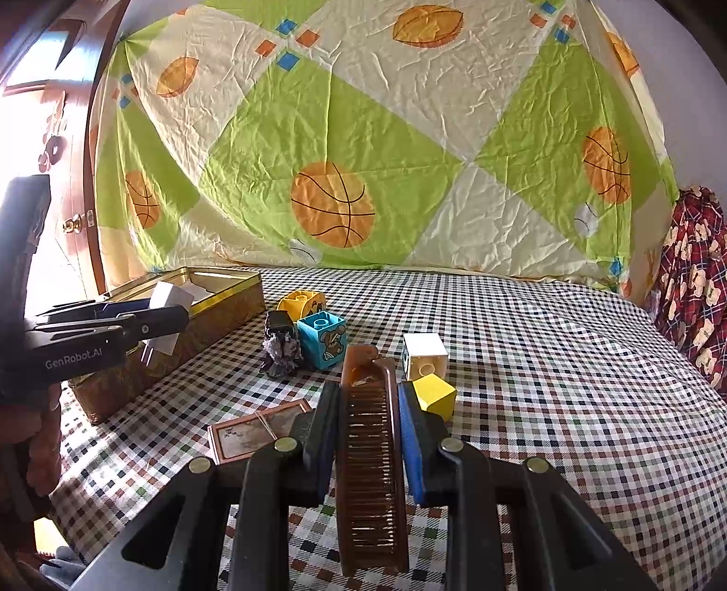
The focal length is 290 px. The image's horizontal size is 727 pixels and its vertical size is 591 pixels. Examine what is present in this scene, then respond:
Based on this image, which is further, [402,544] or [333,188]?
[333,188]

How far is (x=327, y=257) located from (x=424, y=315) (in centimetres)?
26.2

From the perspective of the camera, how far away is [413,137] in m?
0.434

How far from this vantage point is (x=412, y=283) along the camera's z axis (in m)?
0.478

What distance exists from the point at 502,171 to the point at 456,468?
0.498m

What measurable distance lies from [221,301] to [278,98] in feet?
1.330

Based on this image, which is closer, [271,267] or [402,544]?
[402,544]

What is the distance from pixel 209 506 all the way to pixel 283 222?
523mm

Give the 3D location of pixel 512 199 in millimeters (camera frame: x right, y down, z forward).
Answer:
(261, -174, 438)

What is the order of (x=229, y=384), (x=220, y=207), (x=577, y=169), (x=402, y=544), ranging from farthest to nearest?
(x=220, y=207)
(x=577, y=169)
(x=229, y=384)
(x=402, y=544)

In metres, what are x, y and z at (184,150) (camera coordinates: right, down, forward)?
(-0.398, -0.332, 0.489)

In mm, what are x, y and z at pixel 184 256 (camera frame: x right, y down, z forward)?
(-433, -101, 594)

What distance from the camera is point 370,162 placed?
460mm

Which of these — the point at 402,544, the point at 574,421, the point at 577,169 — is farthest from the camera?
the point at 577,169

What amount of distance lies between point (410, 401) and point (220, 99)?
650mm

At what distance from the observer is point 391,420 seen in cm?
10.3

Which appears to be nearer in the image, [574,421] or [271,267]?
[574,421]

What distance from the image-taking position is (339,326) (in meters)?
0.247

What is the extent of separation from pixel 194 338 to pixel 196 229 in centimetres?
41.9

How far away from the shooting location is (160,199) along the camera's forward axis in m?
0.544

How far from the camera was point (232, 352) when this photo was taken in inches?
10.79

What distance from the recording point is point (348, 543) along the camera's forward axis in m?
0.067

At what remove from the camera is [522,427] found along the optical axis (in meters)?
0.168
